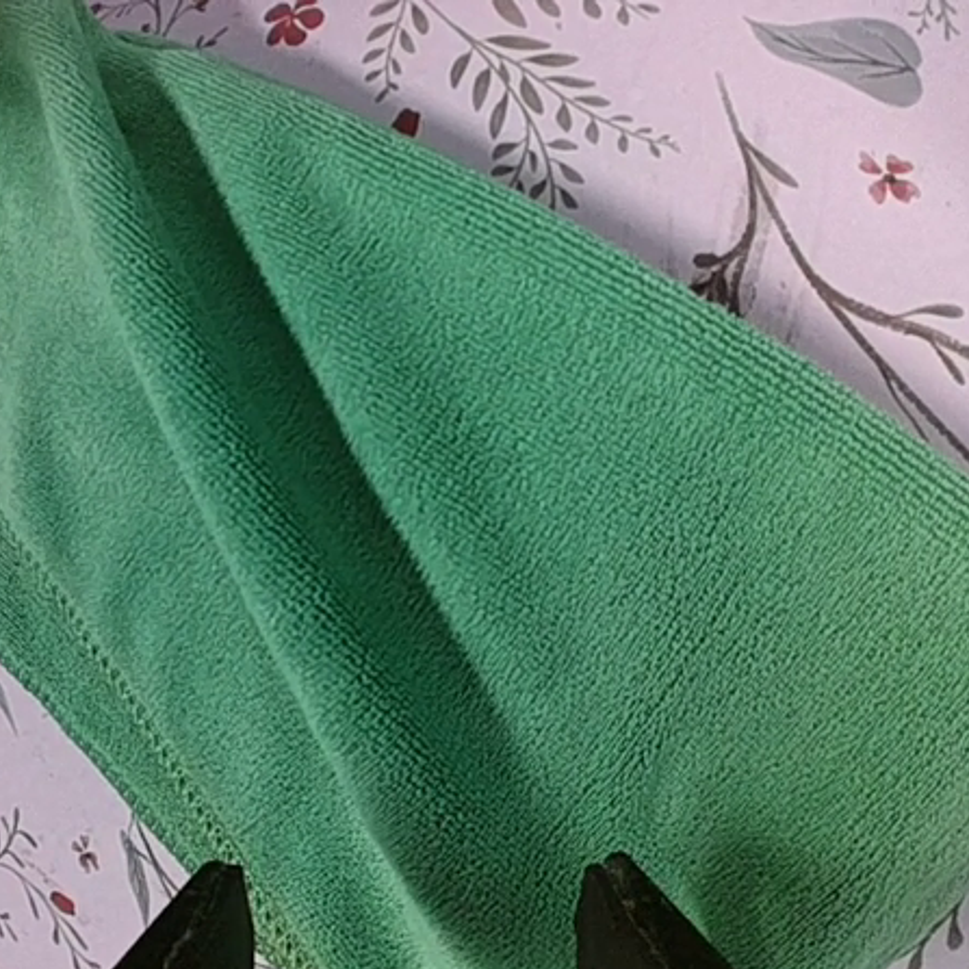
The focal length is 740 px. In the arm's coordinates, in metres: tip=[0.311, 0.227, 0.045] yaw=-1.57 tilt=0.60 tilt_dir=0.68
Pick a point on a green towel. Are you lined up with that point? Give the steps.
Green towel: pixel (436, 562)
Where the gripper would land if lowered straight down: (456, 844)
Offset right in the picture: about -0.005 m
Offset up in the picture: about 0.045 m
Picture right, in the arm's axes = (cos(yaw), sin(yaw)) = (cos(-1.57), sin(-1.57)) = (0.001, -1.000)
Picture up, in the arm's axes = (-sin(yaw), cos(yaw)) = (1.000, 0.001)
Move = offset right * picture right + offset up * picture up = -0.005 * (0.001, -1.000) + 0.045 * (1.000, 0.001) = (0.045, 0.005) m
New position = tip + move = (0.311, 0.227) + (0.045, 0.005) = (0.356, 0.232) m
Length of the move = sqrt(0.045^2 + 0.005^2) = 0.045 m
Lined up (within 0.02 m)? 0.045 >= 0.02, so no
